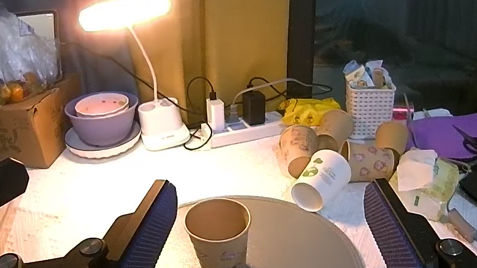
**Do you know how wide the white cup located at <327, 173> is? Measure in m. Leave out the unit.**
0.061

**How long is it, the white cup located at <327, 173>? Measure in m. Leave out the unit.**
0.099

**What's the z-distance of the white desk lamp from the camera? Measure in m. Leave out the unit.**
0.653

**Measure the white power strip located at <239, 131> to the white desk lamp located at <161, 126>, straight line. Measure in m. Leave out the unit.**
0.168

